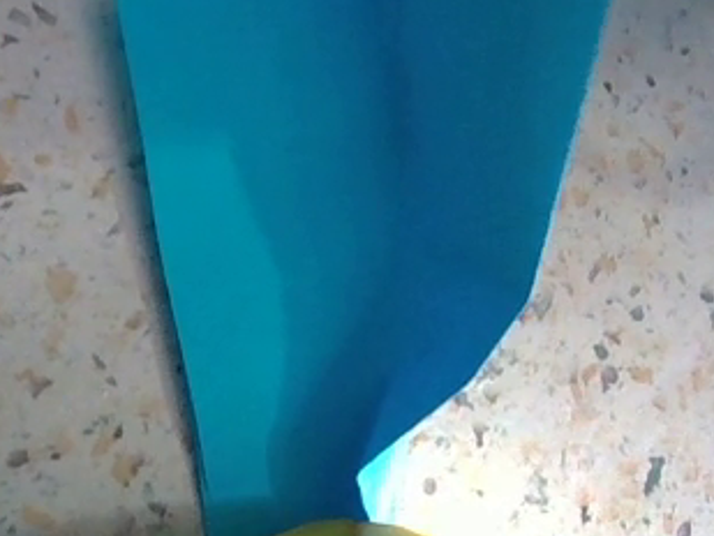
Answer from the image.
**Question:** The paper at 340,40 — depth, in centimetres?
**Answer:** 10.2 cm

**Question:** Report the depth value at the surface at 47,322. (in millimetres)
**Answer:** 87 mm

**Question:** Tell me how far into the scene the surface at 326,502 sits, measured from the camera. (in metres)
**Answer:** 0.095 m

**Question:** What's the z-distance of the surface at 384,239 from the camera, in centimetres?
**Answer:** 10.1 cm

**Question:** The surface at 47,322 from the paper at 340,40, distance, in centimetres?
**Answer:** 4.4 cm

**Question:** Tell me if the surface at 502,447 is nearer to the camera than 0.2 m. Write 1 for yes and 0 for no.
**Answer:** 1

